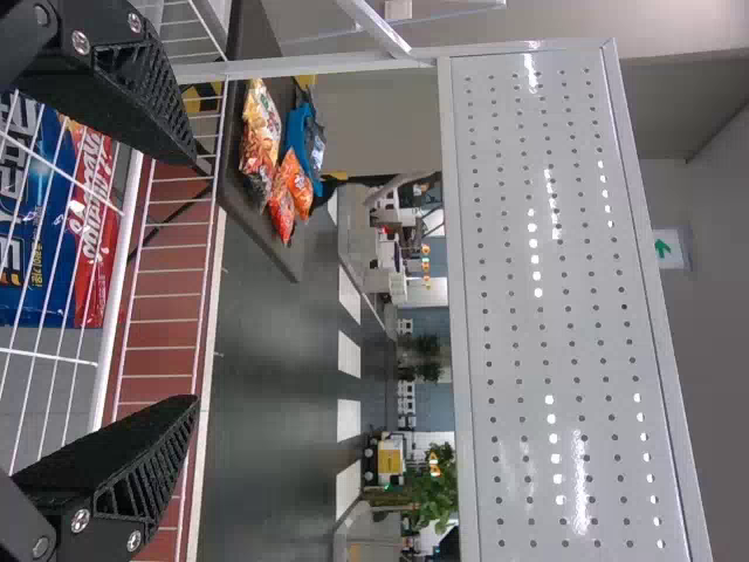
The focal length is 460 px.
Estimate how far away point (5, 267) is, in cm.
40.9
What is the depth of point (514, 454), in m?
0.390
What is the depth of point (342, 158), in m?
2.481
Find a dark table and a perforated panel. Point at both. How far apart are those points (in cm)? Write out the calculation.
Dark table: at (252, 223), depth ≈ 133.1 cm
Perforated panel: at (550, 293), depth ≈ 42.5 cm
Difference in the image plane ≈ 55.3 cm
Depth difference = 133.1 - 42.5 = 90.6 cm
Straight-line distance = √(difference in the image plane² + depth difference²) = √(55.3² + 90.6²) = 106.1 cm
